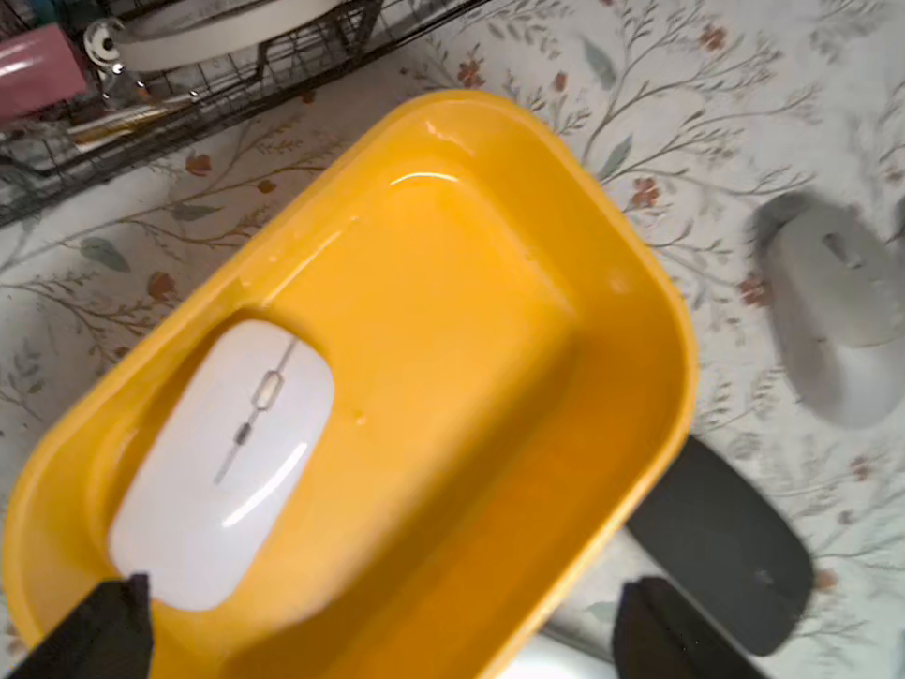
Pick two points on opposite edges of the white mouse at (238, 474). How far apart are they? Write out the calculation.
True span: about 5.6 cm
Opposite edges: (161, 430), (287, 502)
Span in the image = sqrt((287 - 161)^2 + (502 - 430)^2) = 145 px
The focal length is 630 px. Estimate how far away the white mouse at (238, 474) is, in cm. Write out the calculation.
Depth = focal length * true span / span in the image = 630 * 5.6 / 145 = 24.3 cm
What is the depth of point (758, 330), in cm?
31.9
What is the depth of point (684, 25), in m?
0.32
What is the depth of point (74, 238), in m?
0.27
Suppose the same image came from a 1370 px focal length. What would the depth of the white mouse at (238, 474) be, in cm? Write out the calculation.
Depth = focal length * true span / span in the image = 1370 * 5.6 / 145 = 52.9 cm
